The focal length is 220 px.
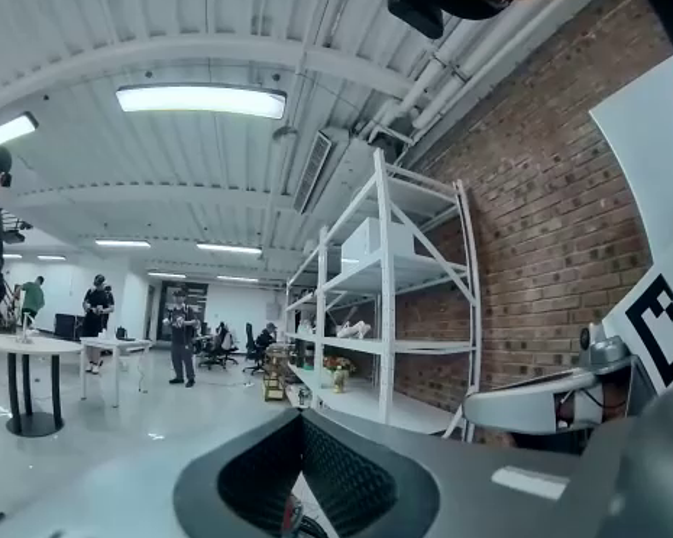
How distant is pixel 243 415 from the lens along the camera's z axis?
6.567ft

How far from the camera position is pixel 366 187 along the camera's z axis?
1.194 meters

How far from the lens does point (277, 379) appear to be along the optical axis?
3279 mm

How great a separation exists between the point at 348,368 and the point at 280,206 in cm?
225.3

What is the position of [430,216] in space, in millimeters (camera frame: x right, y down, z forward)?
(651, -372, 1496)

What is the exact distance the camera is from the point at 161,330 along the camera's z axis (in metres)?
4.170

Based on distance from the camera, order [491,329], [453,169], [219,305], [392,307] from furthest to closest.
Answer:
[219,305] → [453,169] → [491,329] → [392,307]

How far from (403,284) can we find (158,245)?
492.0 centimetres

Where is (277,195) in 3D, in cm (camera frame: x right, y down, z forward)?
(-79.7, -103.5, 293.0)

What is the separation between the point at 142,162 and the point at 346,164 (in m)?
2.339

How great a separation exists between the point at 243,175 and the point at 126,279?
437.7 centimetres

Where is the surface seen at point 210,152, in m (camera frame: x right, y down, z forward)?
(-1.320, -1.338, 2.055)

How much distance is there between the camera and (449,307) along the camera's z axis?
1.378 m

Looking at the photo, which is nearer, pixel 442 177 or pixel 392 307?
pixel 392 307

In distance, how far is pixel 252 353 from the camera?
4.505 m

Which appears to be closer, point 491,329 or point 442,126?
point 491,329

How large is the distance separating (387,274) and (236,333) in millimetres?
4937

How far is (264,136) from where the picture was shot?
1988 millimetres

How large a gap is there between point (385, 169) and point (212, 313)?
503.9cm

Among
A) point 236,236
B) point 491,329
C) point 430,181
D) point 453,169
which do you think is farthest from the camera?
point 236,236

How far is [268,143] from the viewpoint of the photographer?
82.45 inches

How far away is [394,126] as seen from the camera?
73.62 inches

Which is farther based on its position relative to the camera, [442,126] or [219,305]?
[219,305]
